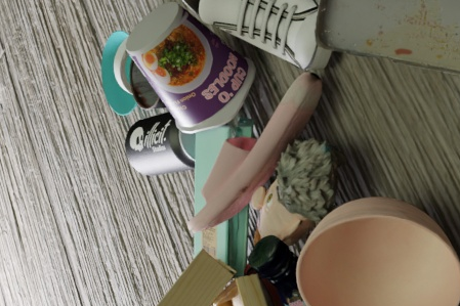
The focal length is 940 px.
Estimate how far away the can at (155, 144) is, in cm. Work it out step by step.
Opposite edges: (124, 144), (195, 144)
True span across the line of sight ≈ 9.3 cm
Span in the image = 195 - 124 = 71 px
Distance = focal length * true span / span in the image = 940 * 9.3 / 71 = 123.1 cm
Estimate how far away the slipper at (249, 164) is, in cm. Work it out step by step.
Opposite edges: (319, 77), (197, 233)
True span across the line of sight ≈ 21.8 cm
Span in the image = sqrt((319 - 197)^2 + (233 - 77)^2) = 198 px
Distance = focal length * true span / span in the image = 940 * 21.8 / 198 = 103.5 cm
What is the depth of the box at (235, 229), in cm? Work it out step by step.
Opposite edges: (239, 118), (231, 269)
True span across the line of sight ≈ 18.1 cm
Span in the image = sqrt((239 - 231)^2 + (269 - 118)^2) = 151 px
Distance = focal length * true span / span in the image = 940 * 18.1 / 151 = 112.7 cm
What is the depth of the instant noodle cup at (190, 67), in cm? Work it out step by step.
Opposite edges: (129, 32), (235, 117)
True span across the line of sight ≈ 16.1 cm
Span in the image = sqrt((235 - 129)^2 + (117 - 32)^2) = 136 px
Distance = focal length * true span / span in the image = 940 * 16.1 / 136 = 111.3 cm
